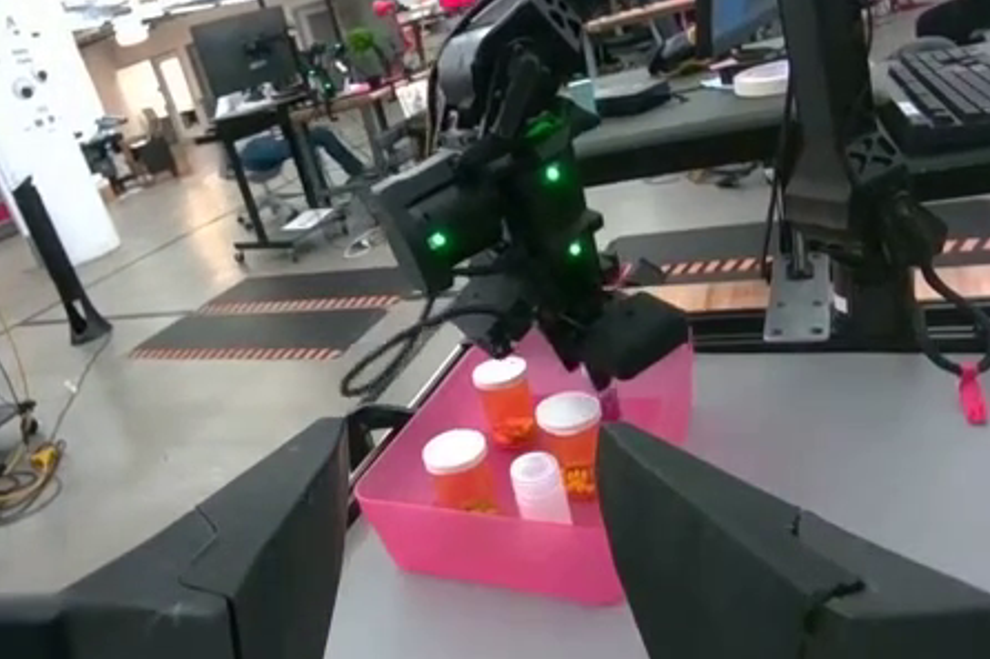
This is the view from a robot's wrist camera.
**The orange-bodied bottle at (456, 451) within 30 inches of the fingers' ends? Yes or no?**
yes

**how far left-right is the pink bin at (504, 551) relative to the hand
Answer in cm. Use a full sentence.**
For the fingers to line up with the pink bin at (504, 551), the hand should shift 5 centimeters to the right.

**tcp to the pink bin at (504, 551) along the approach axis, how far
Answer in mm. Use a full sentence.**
In the pointing direction, the distance still to close between the jaws and the pink bin at (504, 551) is 269 millimeters.

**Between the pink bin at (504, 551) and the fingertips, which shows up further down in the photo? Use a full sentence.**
The pink bin at (504, 551) is further down in the photo.

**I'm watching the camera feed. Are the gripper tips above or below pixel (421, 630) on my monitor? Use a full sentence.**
The gripper tips appear above pixel (421, 630) in the shot.

